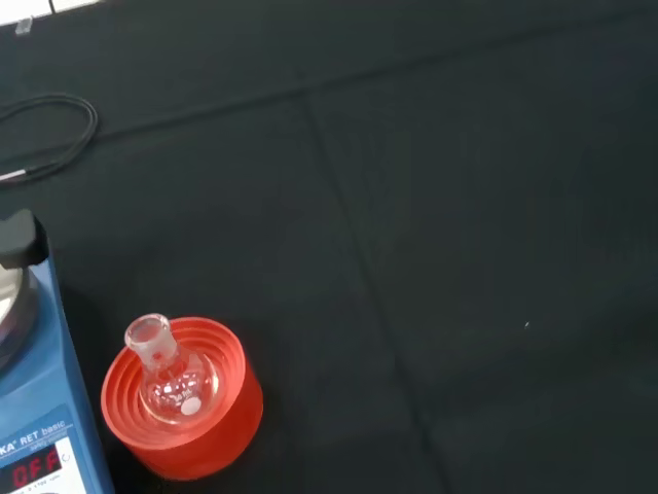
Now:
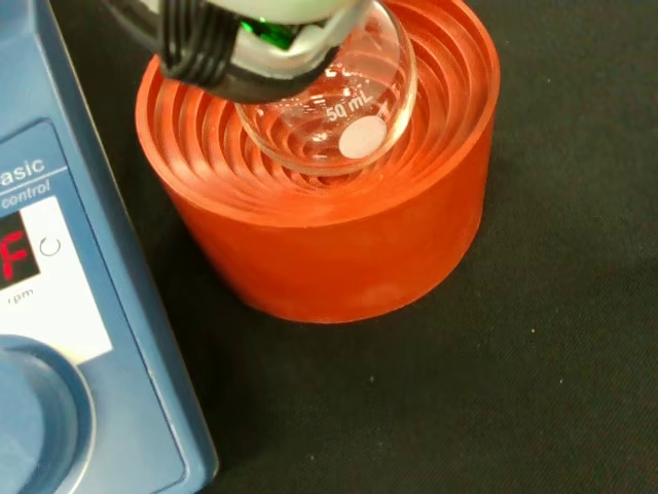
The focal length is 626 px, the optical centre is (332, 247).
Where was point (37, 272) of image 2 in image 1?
[61, 468]
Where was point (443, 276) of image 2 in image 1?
[238, 454]
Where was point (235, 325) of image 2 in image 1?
[145, 480]
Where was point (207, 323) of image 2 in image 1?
[133, 480]
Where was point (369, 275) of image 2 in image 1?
[195, 460]
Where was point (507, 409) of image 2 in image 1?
out of view
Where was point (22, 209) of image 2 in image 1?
[55, 442]
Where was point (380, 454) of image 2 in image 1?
out of view
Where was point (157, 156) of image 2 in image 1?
[108, 416]
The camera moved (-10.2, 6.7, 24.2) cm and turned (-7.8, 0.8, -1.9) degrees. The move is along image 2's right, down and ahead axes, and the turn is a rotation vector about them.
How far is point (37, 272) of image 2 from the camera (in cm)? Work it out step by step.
In image 1: (61, 468)
Lens distortion: small
Without the rotation = (61, 468) rotated by (7.8, -0.8, 1.9) degrees = (55, 368)
Shift in y = 368 − 272 = 96 px
Pixels from centre = 368 − 247 = 121 px
Depth = (focal length × move down − pixels from centre × move ahead) / shift = (626 × 6.7 − 121 × 24.2) / 96 = (4194.2 − 2928.2) / 96 = 1266 / 96 = 13.2 cm
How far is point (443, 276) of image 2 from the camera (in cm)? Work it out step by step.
In image 1: (238, 454)
Lens distortion: small
Without the rotation = (238, 454) rotated by (7.8, -0.8, 1.9) degrees = (227, 360)
Shift in x = 227 − 443 = -216 px
Pixels from centre = 227 − 332 = -105 px
Depth = (focal length × move right − pixels from centre × move ahead) / shift = (626 × (-10.2) − (-105) × 24.2) / (-216) = (-6385.2 − (-2541)) / (-216) = -3844.2 / (-216) = 17.8 cm
